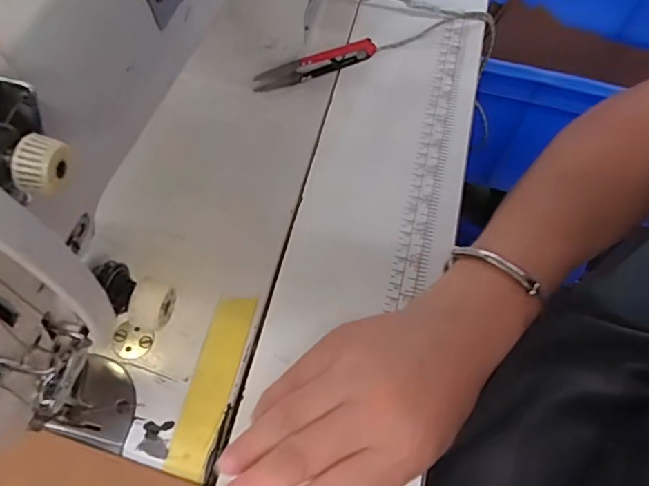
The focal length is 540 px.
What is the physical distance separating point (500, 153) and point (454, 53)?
219 mm

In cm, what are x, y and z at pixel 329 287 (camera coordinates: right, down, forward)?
(0.3, 2.9, 35.4)

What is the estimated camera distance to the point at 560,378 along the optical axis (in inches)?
18.33

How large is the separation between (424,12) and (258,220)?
0.238m

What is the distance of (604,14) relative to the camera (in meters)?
0.789

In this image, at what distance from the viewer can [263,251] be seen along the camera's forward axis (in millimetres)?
359

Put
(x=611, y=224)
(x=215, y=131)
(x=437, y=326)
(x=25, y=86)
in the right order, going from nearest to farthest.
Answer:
(x=25, y=86) → (x=437, y=326) → (x=611, y=224) → (x=215, y=131)

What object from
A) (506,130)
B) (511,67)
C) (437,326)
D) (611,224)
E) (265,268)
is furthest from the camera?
(506,130)

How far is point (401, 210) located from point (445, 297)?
9.8 centimetres

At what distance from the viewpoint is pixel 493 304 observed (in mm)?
296

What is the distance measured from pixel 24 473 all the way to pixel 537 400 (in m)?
0.381

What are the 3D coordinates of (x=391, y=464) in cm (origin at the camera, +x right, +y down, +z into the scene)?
(2.9, 9.6, 23.6)

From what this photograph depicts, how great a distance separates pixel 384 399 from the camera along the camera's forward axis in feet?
0.803

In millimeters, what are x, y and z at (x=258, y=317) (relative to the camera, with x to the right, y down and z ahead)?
(-41, 46, 340)

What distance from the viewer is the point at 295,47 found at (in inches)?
16.44

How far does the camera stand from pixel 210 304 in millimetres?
343

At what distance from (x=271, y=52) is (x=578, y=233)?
0.803 feet

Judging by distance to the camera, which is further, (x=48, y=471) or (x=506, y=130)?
(x=506, y=130)

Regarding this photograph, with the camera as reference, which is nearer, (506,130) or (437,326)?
(437,326)

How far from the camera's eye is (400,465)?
23.7 cm

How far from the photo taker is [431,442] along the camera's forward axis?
240 millimetres

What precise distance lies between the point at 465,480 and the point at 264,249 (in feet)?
0.831

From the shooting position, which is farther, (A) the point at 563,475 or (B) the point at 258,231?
(A) the point at 563,475
